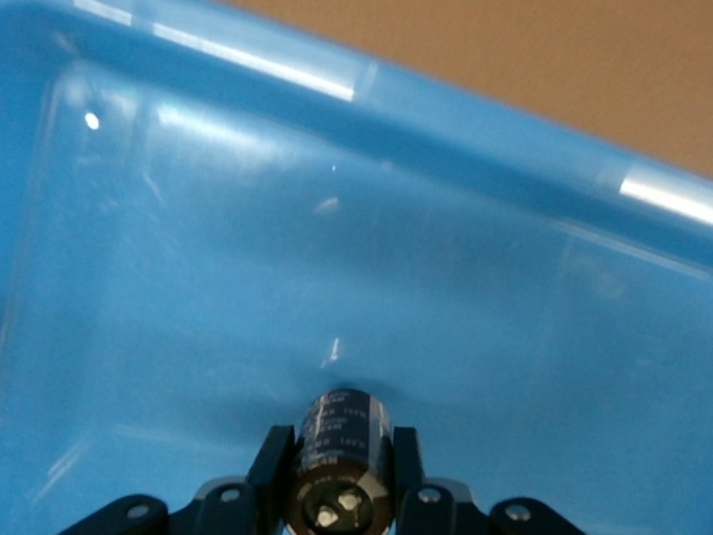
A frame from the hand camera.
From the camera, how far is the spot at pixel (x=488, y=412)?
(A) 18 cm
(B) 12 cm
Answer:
A
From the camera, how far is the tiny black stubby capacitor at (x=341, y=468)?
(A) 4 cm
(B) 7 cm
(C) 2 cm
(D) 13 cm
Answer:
D
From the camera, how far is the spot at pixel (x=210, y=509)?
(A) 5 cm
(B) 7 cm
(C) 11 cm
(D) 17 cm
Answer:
C
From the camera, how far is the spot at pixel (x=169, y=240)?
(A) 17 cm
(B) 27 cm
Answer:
A
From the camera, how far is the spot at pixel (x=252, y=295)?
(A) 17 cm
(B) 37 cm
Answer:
A
